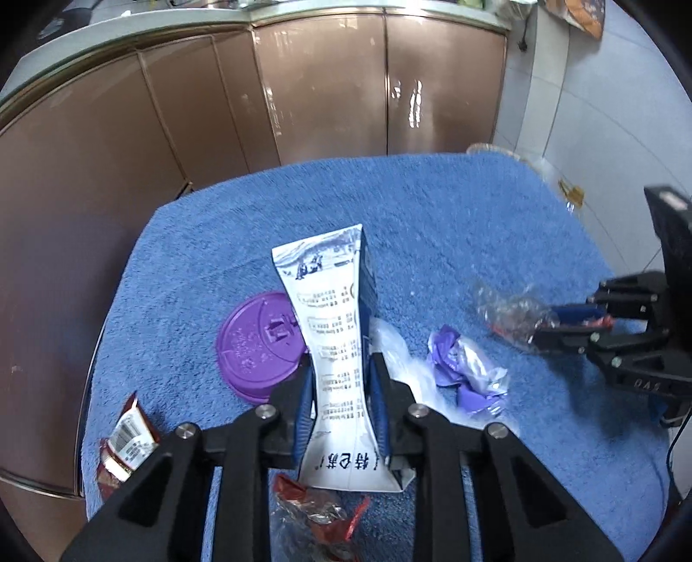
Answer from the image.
### In this picture, how far from the camera is the spot at (312, 171)?
30.1 cm

### how far the spot at (411, 83) from the spot at (152, 241)
94.2 cm

### What's the distance from my viewpoint to the spot at (490, 263)?
21.0 cm

### The spot at (316, 293) is how far from the camera?
12.3 cm

### I'm trying to figure out if the spot at (152, 241) or the spot at (366, 100) is closer to the camera. Which?
the spot at (152, 241)

